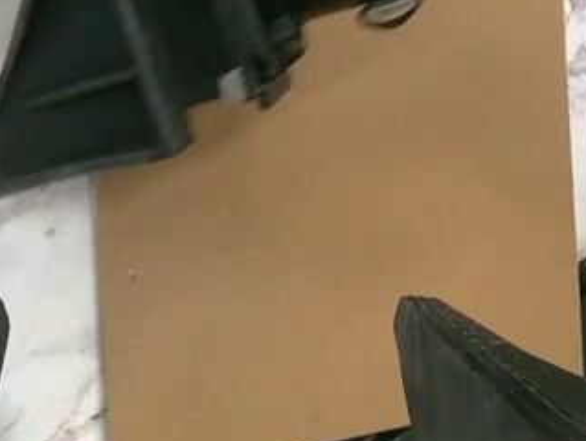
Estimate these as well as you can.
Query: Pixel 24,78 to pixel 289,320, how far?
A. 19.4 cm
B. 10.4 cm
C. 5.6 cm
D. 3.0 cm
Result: A
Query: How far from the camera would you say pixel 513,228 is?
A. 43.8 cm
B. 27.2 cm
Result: A
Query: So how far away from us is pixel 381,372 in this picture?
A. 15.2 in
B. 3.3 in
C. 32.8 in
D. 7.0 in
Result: A
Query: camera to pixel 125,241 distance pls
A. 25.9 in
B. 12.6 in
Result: B
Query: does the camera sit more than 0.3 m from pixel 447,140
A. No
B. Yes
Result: B
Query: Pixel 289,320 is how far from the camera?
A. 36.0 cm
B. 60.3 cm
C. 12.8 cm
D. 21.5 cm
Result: A
